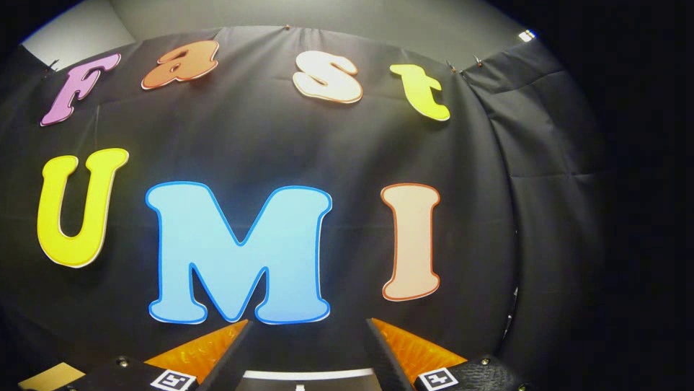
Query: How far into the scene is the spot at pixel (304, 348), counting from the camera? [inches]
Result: I'd estimate 13.6 inches.
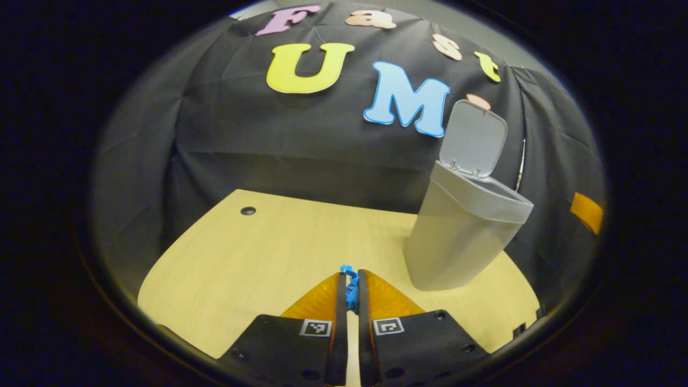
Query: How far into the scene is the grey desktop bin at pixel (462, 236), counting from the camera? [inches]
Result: I'd estimate 10.0 inches.
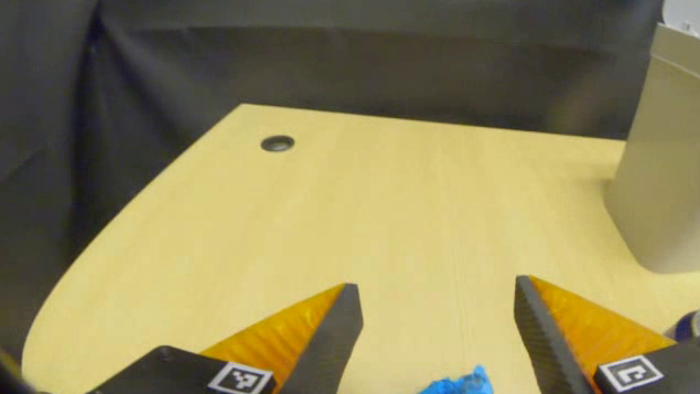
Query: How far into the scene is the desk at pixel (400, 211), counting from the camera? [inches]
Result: I'd estimate 18.5 inches.
